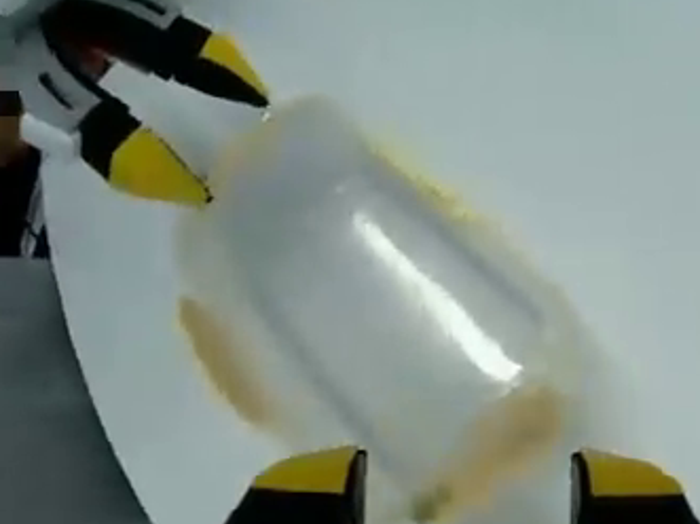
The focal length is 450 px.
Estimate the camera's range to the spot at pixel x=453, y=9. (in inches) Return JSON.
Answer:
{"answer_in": 11.3}
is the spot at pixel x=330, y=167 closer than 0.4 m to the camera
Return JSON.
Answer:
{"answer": true}
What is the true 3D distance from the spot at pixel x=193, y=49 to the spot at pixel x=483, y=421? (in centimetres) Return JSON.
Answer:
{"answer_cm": 23.3}
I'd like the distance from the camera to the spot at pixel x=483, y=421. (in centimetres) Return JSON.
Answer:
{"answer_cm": 19.3}
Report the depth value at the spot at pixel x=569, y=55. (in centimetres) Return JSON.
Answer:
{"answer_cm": 23.3}
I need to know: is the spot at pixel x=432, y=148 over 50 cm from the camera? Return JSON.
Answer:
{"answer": false}
